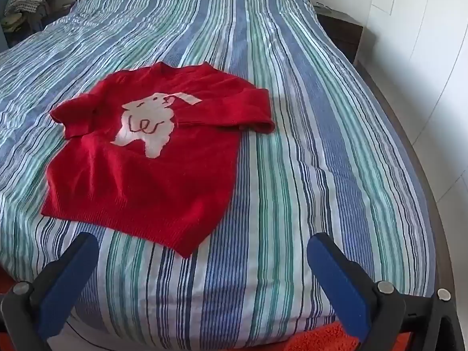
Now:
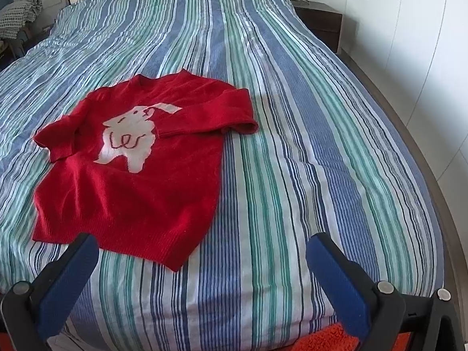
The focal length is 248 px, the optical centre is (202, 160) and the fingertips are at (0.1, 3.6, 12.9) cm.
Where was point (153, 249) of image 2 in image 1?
[164, 234]
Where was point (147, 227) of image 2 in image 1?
[159, 213]
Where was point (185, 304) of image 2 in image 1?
[191, 291]
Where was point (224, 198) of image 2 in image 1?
[237, 192]
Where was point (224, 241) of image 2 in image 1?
[234, 233]
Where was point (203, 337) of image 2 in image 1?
[204, 325]
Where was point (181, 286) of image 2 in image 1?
[189, 273]
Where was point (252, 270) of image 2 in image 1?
[258, 264]
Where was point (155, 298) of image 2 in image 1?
[162, 282]
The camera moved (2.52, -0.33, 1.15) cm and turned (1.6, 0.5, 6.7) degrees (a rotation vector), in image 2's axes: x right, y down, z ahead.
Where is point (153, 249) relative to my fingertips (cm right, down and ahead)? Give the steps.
Same point in image 1: (164, 234)
Lens distortion: too large to triangulate
Depth ~ 33.3 cm
Right of the camera ~ -7.0 cm
Down from the camera ~ 12.6 cm
Offset = (right, down, depth) - fingertips = (-7.0, 12.6, 33.3) - (0.1, 3.6, 12.9) = (-7.1, 9.0, 20.4) cm
Would closing now pinch that exact spot? no
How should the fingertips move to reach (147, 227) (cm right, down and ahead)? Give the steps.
Same point in image 1: (159, 213)
Lens distortion: too large to triangulate
Depth ~ 35.7 cm
Right of the camera ~ -8.3 cm
Down from the camera ~ 10.1 cm
Offset = (right, down, depth) - fingertips = (-8.3, 10.1, 35.7) - (0.1, 3.6, 12.9) = (-8.4, 6.5, 22.8) cm
Would closing now pinch that exact spot? no
